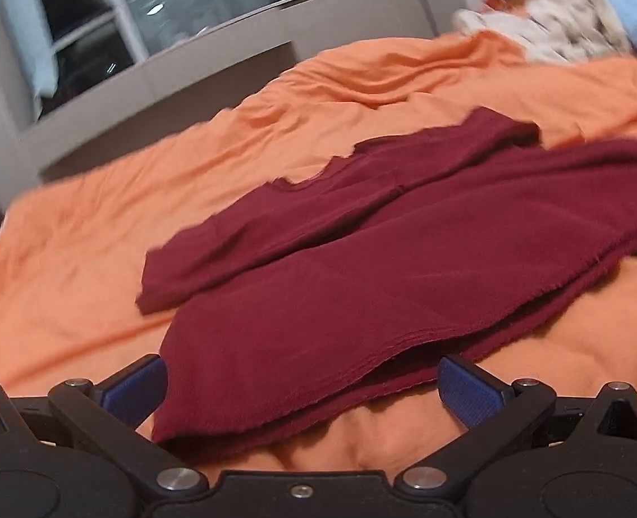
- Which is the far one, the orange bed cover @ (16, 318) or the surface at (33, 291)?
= surface at (33, 291)
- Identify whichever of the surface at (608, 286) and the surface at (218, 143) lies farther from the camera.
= surface at (218, 143)
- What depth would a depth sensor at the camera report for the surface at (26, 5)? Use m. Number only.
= 1.57
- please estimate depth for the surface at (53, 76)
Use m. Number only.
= 1.66
